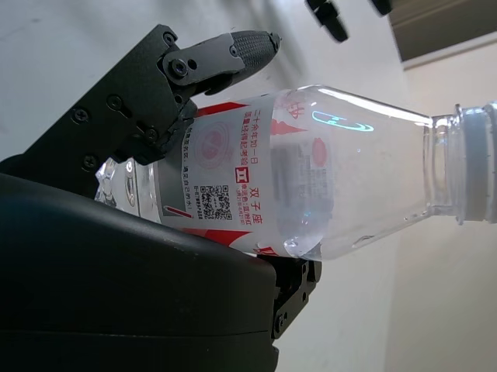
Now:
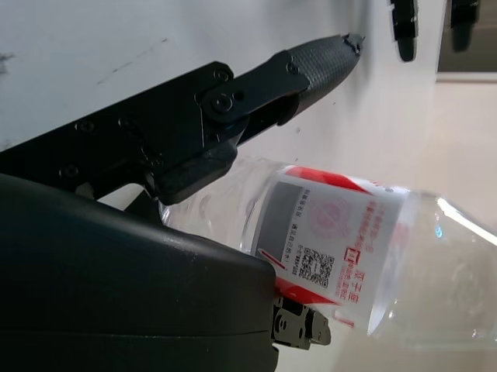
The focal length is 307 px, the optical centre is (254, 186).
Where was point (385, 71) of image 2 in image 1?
[323, 56]
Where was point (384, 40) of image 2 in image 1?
[310, 27]
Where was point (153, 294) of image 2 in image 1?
on the gripper
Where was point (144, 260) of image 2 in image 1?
on the gripper
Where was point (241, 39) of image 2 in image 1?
[127, 32]
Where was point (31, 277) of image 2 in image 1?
on the gripper
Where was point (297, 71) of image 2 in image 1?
moved
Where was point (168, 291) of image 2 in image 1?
on the gripper
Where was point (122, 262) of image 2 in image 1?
on the gripper
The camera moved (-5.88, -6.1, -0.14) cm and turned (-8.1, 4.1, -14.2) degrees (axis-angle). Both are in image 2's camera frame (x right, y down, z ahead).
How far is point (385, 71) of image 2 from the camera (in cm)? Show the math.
Same point in image 1: (323, 56)
Lens distortion: small
Corrected for the turn = (323, 56) rotated by (8.1, -4.1, 14.2) degrees = (341, 25)
Parallax in y = 25 − 71 = -46 px
Pixels from centre = 25 − 186 = -161 px
Depth = (focal length × move down − pixels from centre × move ahead) ÷ parallax = (307 × (-6.1) − (-161) × (-0.14)) ÷ (-46) = (-1872.7 − 22.54) ÷ (-46) = -1895.24 ÷ (-46) = 41.2 cm
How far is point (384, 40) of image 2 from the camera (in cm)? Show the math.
Same point in image 1: (310, 27)
Lens distortion: small
Corrected for the turn = (310, 27) rotated by (8.1, -4.1, 14.2) degrees = (337, -11)
Parallax in y = -11 − 40 = -51 px
Pixels from centre = -11 − 186 = -197 px
Depth = (focal length × move down − pixels from centre × move ahead) ÷ parallax = (307 × (-6.1) − (-197) × (-0.14)) ÷ (-51) = (-1872.7 − 27.58) ÷ (-51) = -1900.28 ÷ (-51) = 37.3 cm
